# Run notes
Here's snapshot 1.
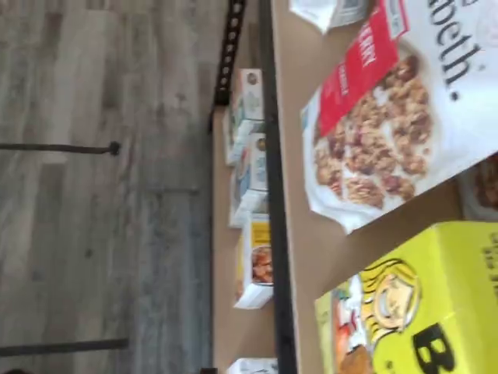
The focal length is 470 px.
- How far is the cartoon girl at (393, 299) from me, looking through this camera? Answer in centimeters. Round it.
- approximately 23 cm
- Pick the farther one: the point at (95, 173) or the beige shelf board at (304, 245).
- the point at (95, 173)
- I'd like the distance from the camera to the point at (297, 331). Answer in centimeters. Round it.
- approximately 33 cm
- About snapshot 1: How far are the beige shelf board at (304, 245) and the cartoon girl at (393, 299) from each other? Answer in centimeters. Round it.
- approximately 13 cm
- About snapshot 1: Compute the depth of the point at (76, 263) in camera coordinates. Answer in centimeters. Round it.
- approximately 104 cm
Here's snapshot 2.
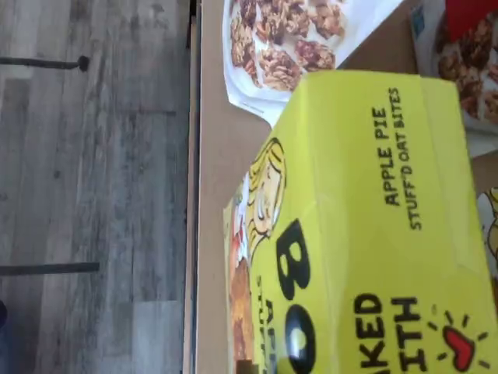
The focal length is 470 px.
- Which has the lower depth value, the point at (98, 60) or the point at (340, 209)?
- the point at (340, 209)
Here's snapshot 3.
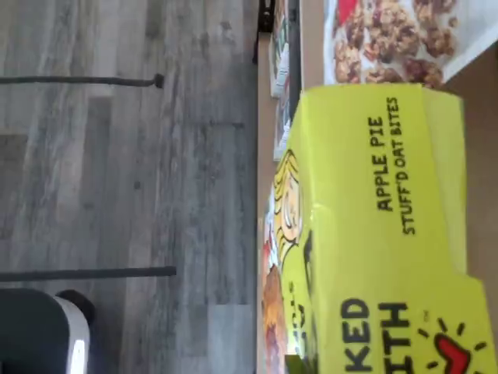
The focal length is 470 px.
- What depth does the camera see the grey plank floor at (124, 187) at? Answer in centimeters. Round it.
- approximately 106 cm
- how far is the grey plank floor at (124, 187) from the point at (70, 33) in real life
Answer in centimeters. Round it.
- approximately 44 cm
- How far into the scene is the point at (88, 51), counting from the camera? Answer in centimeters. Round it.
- approximately 118 cm
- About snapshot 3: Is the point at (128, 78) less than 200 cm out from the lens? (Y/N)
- Y
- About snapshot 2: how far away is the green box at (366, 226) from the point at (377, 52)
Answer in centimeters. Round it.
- approximately 25 cm
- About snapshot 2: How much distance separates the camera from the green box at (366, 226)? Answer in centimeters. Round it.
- approximately 12 cm
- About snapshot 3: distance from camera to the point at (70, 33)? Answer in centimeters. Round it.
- approximately 119 cm
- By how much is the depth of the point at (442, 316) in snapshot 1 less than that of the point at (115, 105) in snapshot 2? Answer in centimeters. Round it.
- 87 cm
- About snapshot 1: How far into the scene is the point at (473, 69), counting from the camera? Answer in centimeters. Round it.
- approximately 23 cm
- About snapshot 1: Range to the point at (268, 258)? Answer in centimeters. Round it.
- approximately 83 cm
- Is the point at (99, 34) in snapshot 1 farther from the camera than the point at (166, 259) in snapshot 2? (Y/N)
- Y
